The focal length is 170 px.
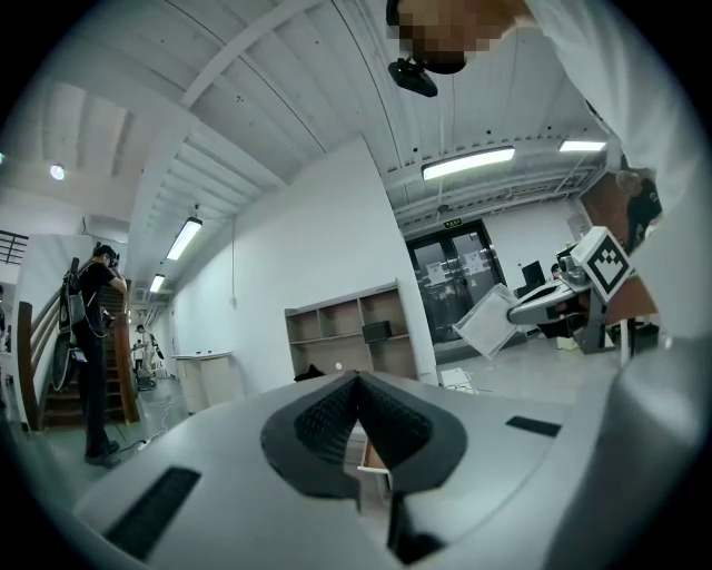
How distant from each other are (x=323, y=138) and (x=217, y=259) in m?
2.261

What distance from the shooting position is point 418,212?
277.6cm

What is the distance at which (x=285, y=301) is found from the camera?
4.810 feet

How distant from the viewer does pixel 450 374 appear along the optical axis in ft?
6.168

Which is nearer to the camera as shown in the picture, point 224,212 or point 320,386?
point 320,386

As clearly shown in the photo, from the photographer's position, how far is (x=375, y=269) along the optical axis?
3.843ft

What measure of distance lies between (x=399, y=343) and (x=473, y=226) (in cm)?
383.4

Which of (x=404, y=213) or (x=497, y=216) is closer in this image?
(x=404, y=213)

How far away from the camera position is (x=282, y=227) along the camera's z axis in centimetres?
162.0

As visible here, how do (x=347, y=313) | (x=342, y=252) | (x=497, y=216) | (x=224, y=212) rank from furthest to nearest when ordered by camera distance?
1. (x=497, y=216)
2. (x=224, y=212)
3. (x=342, y=252)
4. (x=347, y=313)

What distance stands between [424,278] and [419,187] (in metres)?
1.984

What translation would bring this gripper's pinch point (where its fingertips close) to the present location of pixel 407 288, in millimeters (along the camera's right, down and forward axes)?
(342, -38, 960)

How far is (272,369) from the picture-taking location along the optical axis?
1.445 metres

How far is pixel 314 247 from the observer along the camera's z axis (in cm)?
140.7

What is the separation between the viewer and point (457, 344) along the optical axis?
3090 mm

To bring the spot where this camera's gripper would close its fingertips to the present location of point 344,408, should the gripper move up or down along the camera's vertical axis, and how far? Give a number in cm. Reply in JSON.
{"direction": "down", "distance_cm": 2.1}

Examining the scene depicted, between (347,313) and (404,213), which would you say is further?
(404,213)

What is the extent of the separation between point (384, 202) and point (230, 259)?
2089 millimetres

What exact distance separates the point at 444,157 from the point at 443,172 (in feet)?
1.988

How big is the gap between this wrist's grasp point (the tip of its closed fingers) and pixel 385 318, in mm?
1013

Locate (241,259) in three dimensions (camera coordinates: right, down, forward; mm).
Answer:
(-1402, -333, 1853)

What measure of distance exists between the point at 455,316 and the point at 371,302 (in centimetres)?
305.1

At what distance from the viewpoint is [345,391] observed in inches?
3.70

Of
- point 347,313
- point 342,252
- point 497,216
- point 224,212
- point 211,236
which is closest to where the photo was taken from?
point 347,313

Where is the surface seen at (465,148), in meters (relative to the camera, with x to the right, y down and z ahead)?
(1.551, -1.927, 1.680)

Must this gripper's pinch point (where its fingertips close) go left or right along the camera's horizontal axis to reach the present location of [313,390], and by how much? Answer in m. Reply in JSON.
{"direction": "left", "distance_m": 0.031}

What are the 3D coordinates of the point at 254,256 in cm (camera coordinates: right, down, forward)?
(-115.3, -34.5, 175.0)
